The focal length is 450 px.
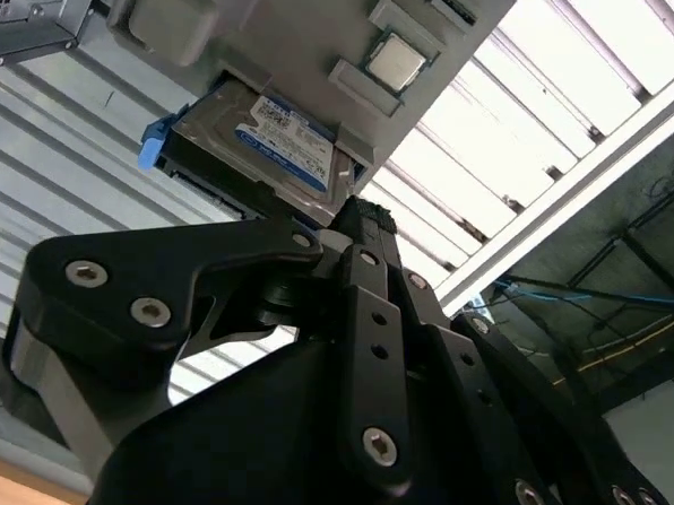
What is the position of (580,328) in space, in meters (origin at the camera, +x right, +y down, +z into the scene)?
(0.797, 0.248, 1.462)

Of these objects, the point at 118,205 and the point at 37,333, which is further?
the point at 118,205

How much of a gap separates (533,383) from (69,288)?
9.6cm

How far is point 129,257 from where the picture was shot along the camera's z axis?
81mm

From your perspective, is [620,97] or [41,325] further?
[620,97]

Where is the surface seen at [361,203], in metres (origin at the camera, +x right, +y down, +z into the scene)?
(0.009, -0.018, 0.164)

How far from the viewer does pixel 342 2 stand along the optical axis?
299 millimetres

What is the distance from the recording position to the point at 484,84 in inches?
13.08

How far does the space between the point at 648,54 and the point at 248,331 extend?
35.9 cm

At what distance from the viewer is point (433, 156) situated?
14.30 inches

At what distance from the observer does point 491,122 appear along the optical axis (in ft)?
1.138

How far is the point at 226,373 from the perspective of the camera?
0.508m

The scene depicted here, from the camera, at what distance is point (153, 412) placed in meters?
0.069

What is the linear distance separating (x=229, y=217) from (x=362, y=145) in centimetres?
13.8

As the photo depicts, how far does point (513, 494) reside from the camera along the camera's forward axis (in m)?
0.065

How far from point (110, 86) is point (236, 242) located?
0.314m

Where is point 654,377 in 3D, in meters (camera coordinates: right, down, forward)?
(1.095, 0.433, 1.537)

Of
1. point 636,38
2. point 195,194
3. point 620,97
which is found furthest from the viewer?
point 195,194

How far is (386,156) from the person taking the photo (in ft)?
1.172

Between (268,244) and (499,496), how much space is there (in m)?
0.067

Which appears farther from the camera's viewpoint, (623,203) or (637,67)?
(623,203)

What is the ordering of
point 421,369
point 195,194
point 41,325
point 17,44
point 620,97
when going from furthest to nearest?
point 195,194
point 620,97
point 17,44
point 421,369
point 41,325

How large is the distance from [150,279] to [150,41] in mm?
154
